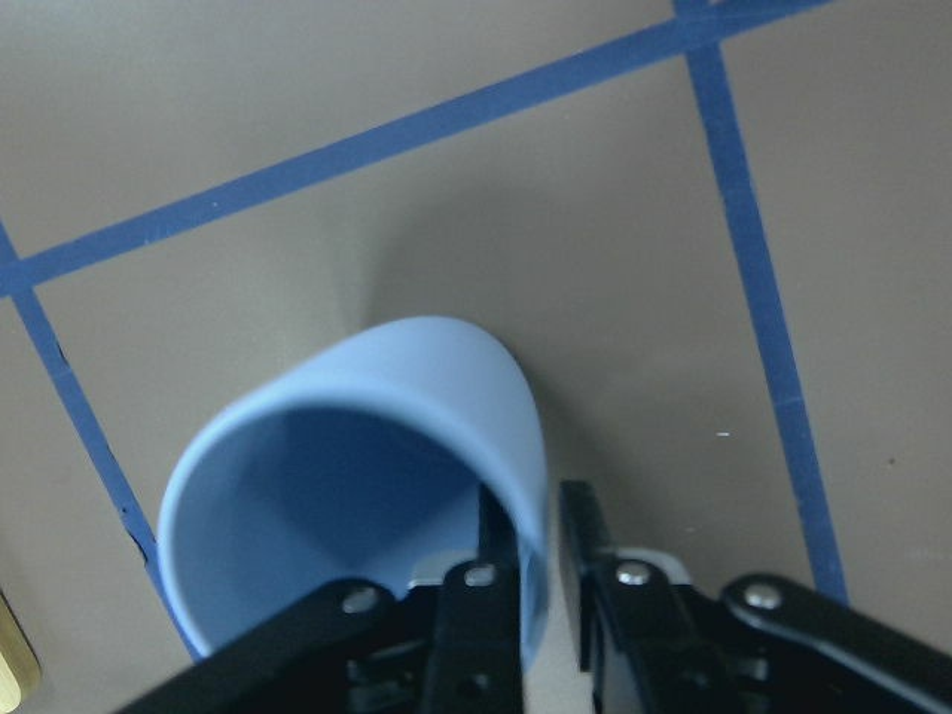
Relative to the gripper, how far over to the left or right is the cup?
left: 56 mm

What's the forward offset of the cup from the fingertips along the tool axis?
roughly 56 mm

